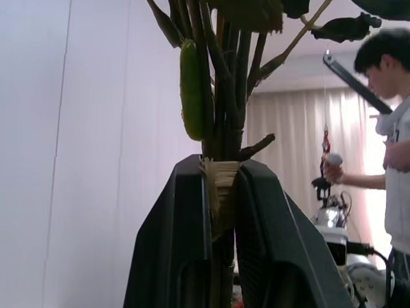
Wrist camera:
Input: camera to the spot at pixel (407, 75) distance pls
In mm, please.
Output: 1153
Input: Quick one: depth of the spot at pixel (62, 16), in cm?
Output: 83.9
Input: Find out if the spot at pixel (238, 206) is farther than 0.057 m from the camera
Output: yes
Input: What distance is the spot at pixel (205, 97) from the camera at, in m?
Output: 0.092
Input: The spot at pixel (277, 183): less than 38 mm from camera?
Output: no
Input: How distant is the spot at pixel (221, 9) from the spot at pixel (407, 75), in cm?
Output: 131.9
